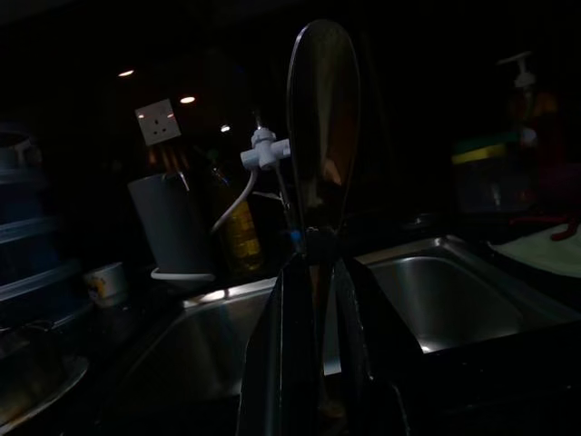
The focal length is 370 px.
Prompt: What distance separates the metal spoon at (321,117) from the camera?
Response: 103 millimeters

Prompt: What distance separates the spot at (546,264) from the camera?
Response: 398 millimeters

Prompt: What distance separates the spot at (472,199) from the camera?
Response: 691 millimeters

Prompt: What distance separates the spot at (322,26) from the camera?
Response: 99 millimeters

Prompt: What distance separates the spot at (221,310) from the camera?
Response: 689 millimeters

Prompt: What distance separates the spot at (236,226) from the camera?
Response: 754 millimeters

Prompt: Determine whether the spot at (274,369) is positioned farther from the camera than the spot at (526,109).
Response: no

